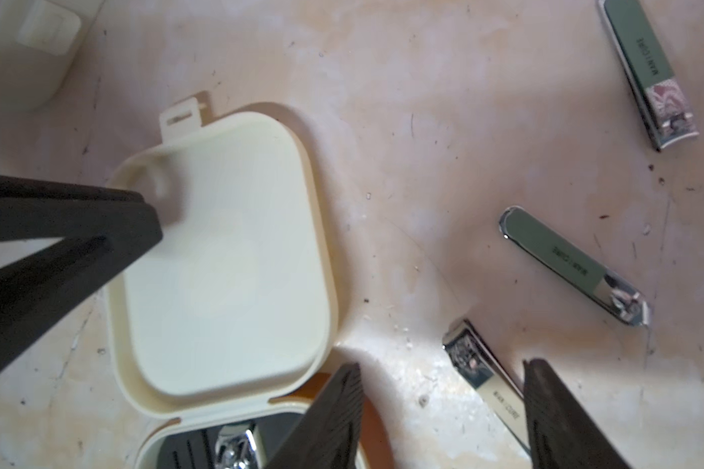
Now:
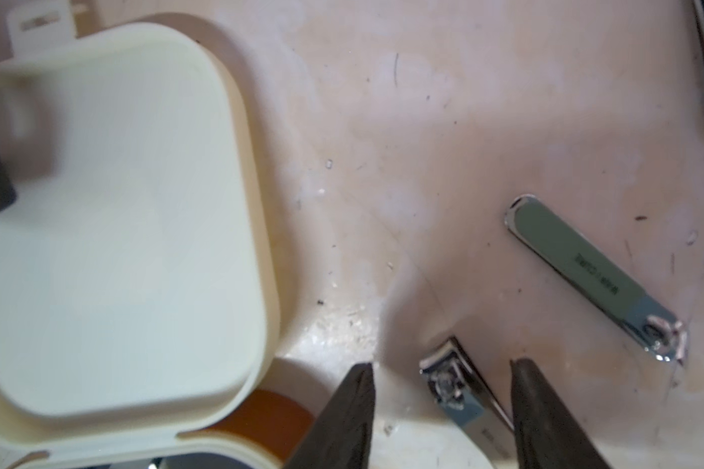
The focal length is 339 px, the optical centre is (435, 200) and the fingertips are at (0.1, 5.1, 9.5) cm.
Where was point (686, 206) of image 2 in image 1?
[638, 205]
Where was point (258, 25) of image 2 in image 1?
[317, 104]
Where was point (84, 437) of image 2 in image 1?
[204, 406]
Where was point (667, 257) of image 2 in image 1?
[629, 246]
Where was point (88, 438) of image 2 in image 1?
[207, 407]
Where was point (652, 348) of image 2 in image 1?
[620, 316]
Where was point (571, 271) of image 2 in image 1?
[550, 260]
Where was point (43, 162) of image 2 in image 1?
[175, 213]
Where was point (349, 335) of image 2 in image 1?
[388, 325]
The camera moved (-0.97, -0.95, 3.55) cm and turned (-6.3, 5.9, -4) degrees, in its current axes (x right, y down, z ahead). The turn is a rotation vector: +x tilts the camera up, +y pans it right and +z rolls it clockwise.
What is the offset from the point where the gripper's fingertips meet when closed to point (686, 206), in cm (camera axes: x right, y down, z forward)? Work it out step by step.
Match in image 1: (638, 205)
Lens distortion: small
Corrected for the turn = (638, 205) rotated by (6.3, -5.9, 4) degrees = (594, 181)
Shift in x = 594 - 686 = -92 px
Pixels from centre = 594 - 435 = 159 px
Depth = (focal length * move right - pixels from centre * move ahead) / shift = (339 * (-0.97) - 159 * 3.55) / (-92) = (-328.83 - 564.45) / (-92) = -893.28 / (-92) = 9.7 cm
Right of the camera = (x - centre x) * depth / focal length = (686 - 435) * 9.7 / 339 = 7.2 cm
Down from the camera = (y - centre y) * depth / focal length = (206 - 200) * 9.7 / 339 = 0.2 cm
Offset = (right, down, depth) - fingertips = (7.2, 0.2, 9.7) - (0.1, 5.1, 9.5) = (7.1, -4.9, 0.2) cm
If I closed now, would that point be between the fingertips? no
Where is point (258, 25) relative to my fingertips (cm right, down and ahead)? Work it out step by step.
Match in image 1: (317, 104)
Lens distortion: small
Corrected for the turn = (317, 104) rotated by (6.3, -5.9, 4) degrees = (279, 47)
Shift in y = 47 - 25 = 22 px
Pixels from centre = 47 - 200 = -153 px
Depth = (focal length * move down - pixels from centre * move ahead) / shift = (339 * (-0.95) - (-153) * 3.55) / 22 = (-322.05 - (-543.15)) / 22 = 221.1 / 22 = 10.0 cm
Right of the camera: about -5.2 cm
Down from the camera: about -4.8 cm
Offset = (right, down, depth) - fingertips = (-5.2, -4.8, 10.0) - (0.1, 5.1, 9.5) = (-5.3, -9.9, 0.5) cm
If I closed now, would that point be between the fingertips? no
